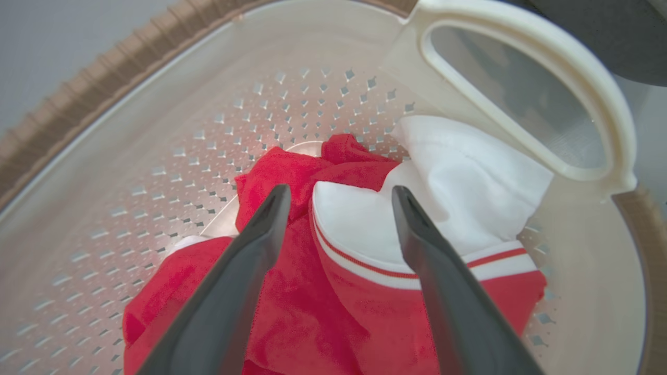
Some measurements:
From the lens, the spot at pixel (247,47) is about 11cm away.
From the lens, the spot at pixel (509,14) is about 8cm away.
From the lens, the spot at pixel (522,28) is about 8cm away.
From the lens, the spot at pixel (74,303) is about 13cm away.
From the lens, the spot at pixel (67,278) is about 12cm away.
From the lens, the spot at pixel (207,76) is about 11cm away.
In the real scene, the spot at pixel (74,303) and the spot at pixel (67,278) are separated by 2cm, point to point.
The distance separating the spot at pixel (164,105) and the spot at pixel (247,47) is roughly 4cm.
